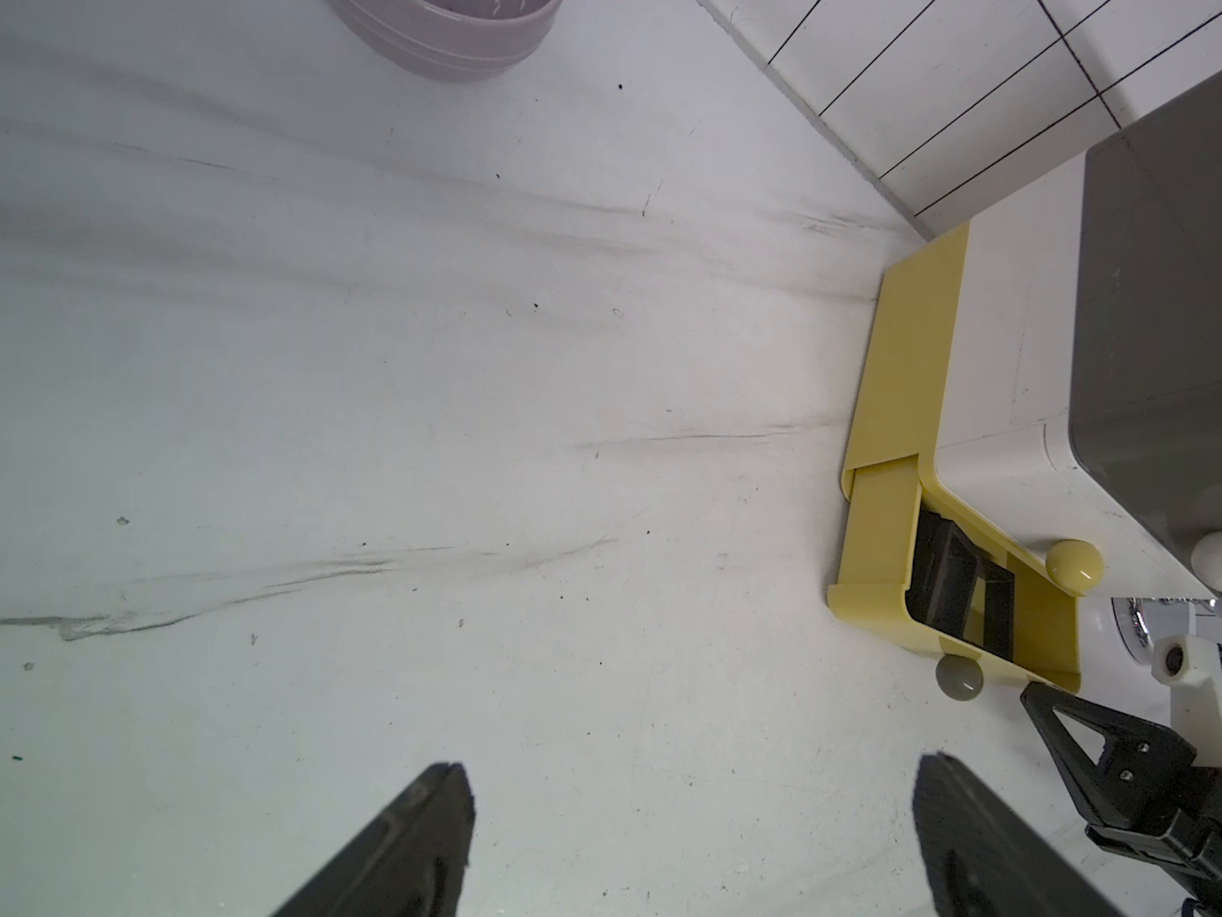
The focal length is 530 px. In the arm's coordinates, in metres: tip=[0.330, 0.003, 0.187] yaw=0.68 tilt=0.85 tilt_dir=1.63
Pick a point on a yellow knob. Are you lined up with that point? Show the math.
Yellow knob: pixel (1077, 566)
Spot straight below the gripper: (465, 666)
Offset right in the picture ~ 0.310 m
Offset up in the picture ~ 0.041 m
Picture right, in the arm's axes = (cos(yaw), sin(yaw)) = (cos(0.68), sin(0.68)) = (0.778, 0.629)
Picture up, in the arm's axes = (-sin(yaw), cos(yaw)) = (-0.629, 0.778)
Move = offset right * picture right + offset up * picture up = 0.310 * (0.778, 0.629) + 0.041 * (-0.629, 0.778) = (0.215, 0.227) m
New position = tip + move = (0.330, 0.003) + (0.215, 0.227) = (0.545, 0.230) m
Length of the move = sqrt(0.215**2 + 0.227**2) = 0.313 m
Lined up (within 0.02 m)? 0.313 >= 0.02, so no
